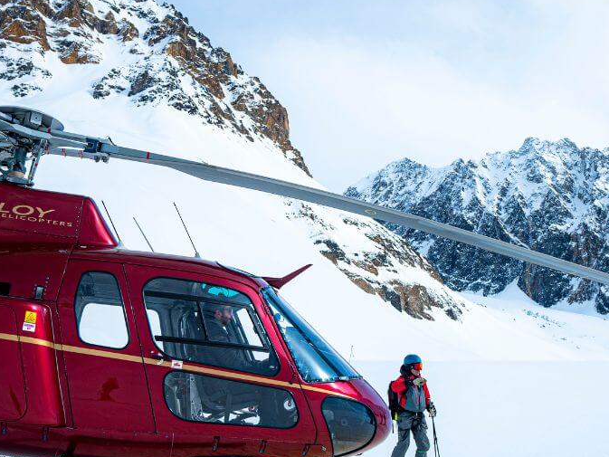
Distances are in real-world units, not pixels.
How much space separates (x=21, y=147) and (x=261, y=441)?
316 centimetres

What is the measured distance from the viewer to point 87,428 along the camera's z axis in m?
4.91

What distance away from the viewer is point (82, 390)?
4.90 meters

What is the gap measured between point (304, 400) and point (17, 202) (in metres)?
2.96

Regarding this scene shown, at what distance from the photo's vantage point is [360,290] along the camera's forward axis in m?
55.1

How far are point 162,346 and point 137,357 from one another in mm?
201

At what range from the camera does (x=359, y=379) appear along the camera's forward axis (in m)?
5.72

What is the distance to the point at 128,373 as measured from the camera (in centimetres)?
494

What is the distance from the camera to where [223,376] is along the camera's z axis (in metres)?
5.02

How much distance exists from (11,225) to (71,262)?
850 mm

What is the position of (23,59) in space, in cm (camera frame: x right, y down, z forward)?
(-2999, -1811, 7167)

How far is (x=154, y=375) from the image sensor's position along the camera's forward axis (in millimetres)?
4961

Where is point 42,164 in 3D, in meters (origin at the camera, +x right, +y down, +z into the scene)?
(-14.49, -3.56, 37.03)

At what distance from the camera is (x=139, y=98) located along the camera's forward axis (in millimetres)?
70982

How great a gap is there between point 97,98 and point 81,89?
238 centimetres

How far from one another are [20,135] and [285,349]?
109 inches

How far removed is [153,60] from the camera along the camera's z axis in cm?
7787

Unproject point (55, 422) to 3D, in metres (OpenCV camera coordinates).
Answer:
(-1.82, 1.42, 4.86)
